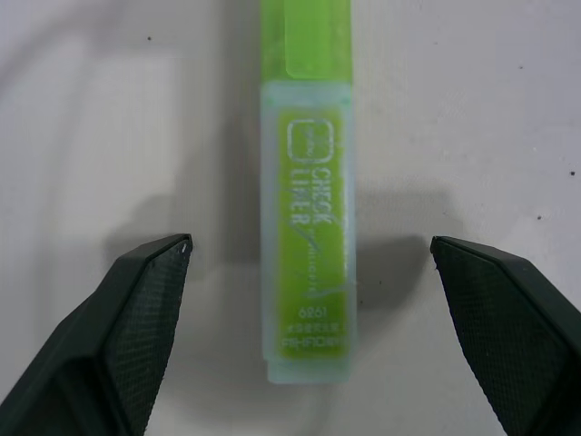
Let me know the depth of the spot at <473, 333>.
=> 8.1 cm
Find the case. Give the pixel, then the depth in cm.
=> Case not visible
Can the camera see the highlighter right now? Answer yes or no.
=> Yes
